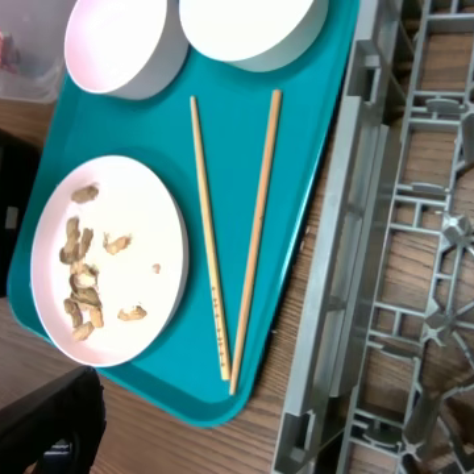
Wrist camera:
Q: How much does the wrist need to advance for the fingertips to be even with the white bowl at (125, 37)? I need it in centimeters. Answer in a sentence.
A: The remaining forward travel before the fingers are even with the white bowl at (125, 37) is 34.4 cm.
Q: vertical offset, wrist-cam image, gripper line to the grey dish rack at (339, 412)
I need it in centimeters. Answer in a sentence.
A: In the gripper frame, the vertical correction needed to align with the grey dish rack at (339, 412) is 15.2 cm down.
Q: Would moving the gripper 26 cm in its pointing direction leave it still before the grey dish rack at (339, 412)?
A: no
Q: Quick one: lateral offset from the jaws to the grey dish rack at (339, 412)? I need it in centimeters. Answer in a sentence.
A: The side-to-side move that centers the gripper on the grey dish rack at (339, 412) is 3.0 cm to the right.
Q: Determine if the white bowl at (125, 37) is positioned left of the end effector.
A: yes
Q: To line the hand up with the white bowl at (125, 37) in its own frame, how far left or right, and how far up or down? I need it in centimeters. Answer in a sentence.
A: To center the white bowl at (125, 37) on the tool axis, the gripper moves 15.1 cm to the left and 7.5 cm up.
